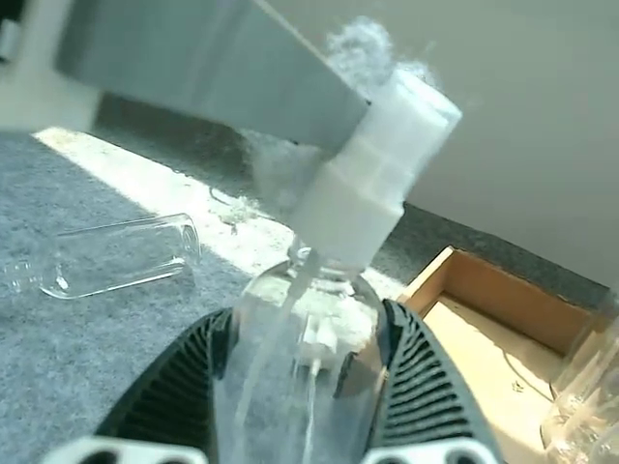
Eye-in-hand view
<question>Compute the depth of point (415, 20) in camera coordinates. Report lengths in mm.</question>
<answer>408</answer>
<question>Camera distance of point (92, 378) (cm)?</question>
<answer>23.4</answer>
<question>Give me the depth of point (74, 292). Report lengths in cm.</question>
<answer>28.4</answer>
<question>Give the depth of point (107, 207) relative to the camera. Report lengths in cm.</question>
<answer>37.4</answer>
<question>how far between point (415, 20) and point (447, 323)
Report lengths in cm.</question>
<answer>27.8</answer>
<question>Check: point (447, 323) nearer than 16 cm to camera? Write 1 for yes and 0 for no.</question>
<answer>0</answer>
